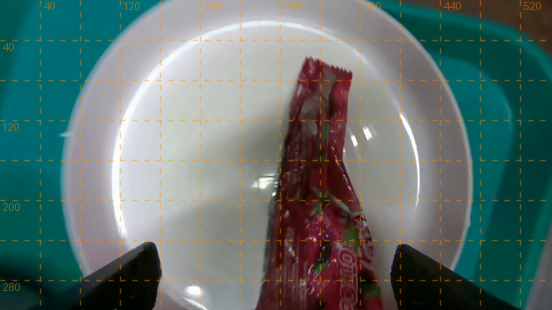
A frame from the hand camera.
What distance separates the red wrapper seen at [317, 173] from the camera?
12.2 centimetres

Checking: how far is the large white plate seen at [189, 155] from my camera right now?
15.2 centimetres

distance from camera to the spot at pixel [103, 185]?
14.6 centimetres

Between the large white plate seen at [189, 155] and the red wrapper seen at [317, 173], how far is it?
7.0 centimetres

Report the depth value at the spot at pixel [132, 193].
15.0 centimetres

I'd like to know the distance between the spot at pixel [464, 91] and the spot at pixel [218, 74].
12.4 centimetres

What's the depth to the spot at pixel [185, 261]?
15.2 centimetres

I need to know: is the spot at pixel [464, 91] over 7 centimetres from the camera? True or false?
True

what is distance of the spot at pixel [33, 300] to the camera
16.1 centimetres

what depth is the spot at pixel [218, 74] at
14.6 centimetres

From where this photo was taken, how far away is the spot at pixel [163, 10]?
13.6 centimetres

